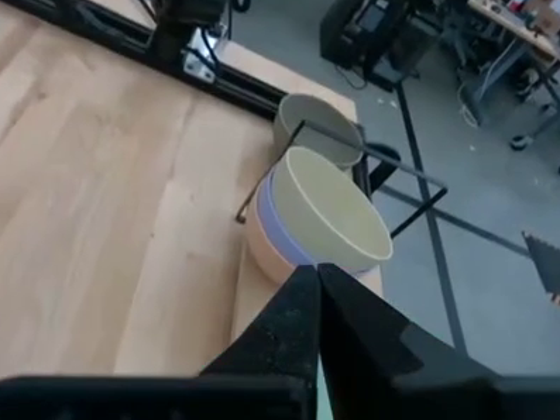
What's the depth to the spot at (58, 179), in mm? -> 508
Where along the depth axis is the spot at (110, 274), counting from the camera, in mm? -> 472
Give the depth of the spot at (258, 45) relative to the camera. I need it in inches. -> 105.0
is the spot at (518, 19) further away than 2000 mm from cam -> Yes
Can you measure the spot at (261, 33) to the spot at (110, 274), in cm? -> 257.5
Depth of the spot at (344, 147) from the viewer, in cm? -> 71.9
